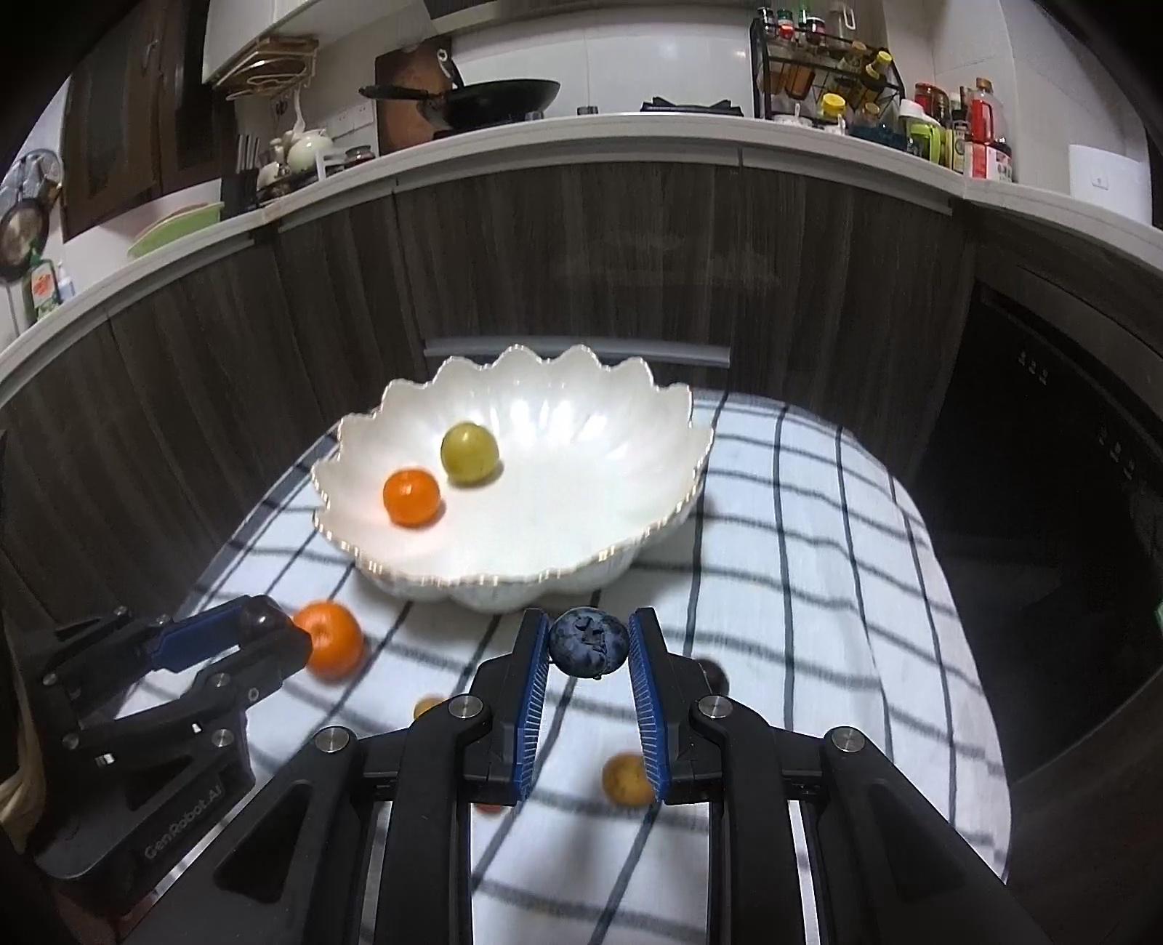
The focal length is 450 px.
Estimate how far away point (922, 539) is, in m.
0.27
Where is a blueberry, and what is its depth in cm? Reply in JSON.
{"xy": [587, 641], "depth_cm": 11.1}
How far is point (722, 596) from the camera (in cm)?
26.3
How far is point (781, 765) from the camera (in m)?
0.06
